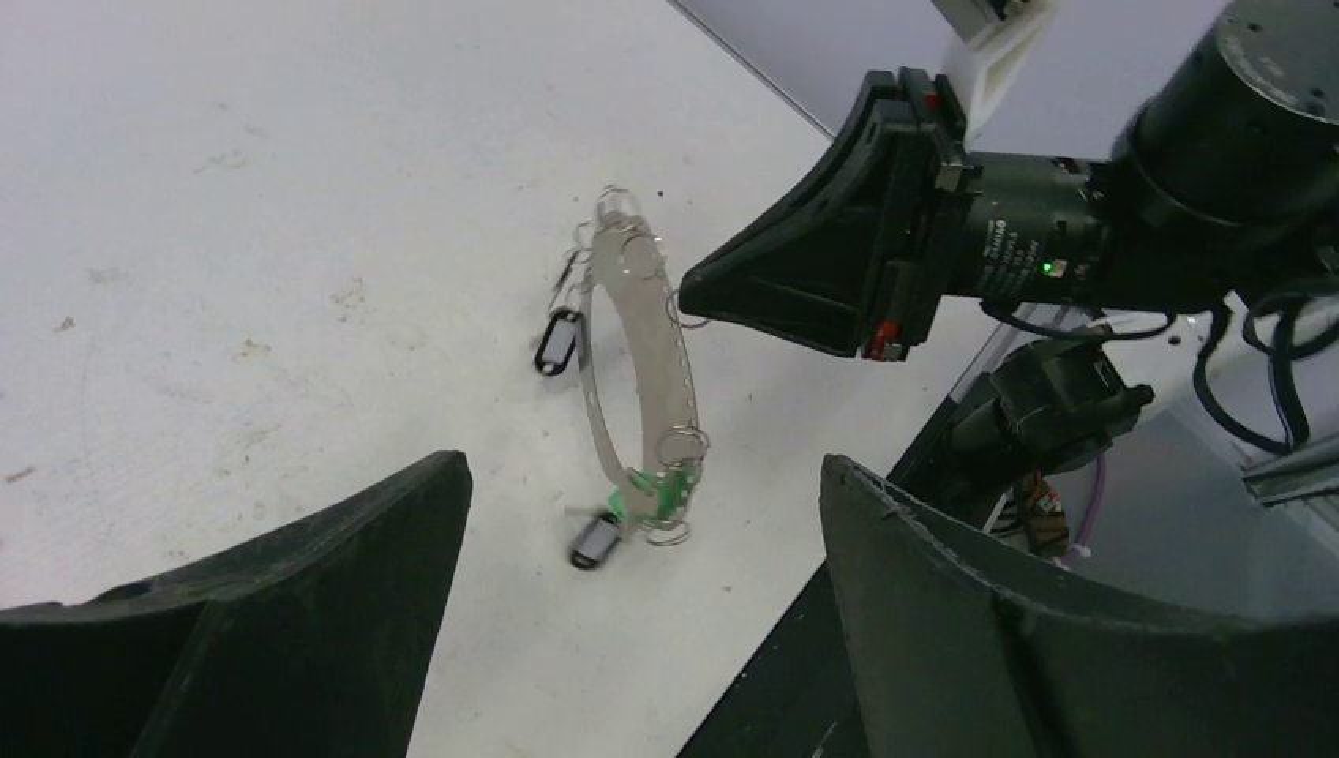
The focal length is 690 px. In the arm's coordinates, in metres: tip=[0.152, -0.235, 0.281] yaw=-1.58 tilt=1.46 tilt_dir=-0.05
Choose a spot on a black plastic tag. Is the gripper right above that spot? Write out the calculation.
Black plastic tag: pixel (555, 351)
Going straight down, the gripper lands at: (481, 674)
Gap right in the picture ≈ 0.017 m
Gap up in the picture ≈ 0.214 m
Picture right, in the arm's axes = (cos(yaw), sin(yaw)) = (cos(-1.58), sin(-1.58)) = (-0.009, -1.000)
Picture up, in the arm's axes = (-sin(yaw), cos(yaw)) = (1.000, -0.009)
Move = gap right × picture right + gap up × picture up = 0.017 × (-0.009, -1.000) + 0.214 × (1.000, -0.009) = (0.214, -0.019) m
Target = tip + move = (0.152, -0.235) + (0.214, -0.019) = (0.366, -0.254) m
Length of the move = √(0.214² + (-0.019)²) = 0.215 m
Lined up (within 0.02 m)? 0.215 ≥ 0.02, so no
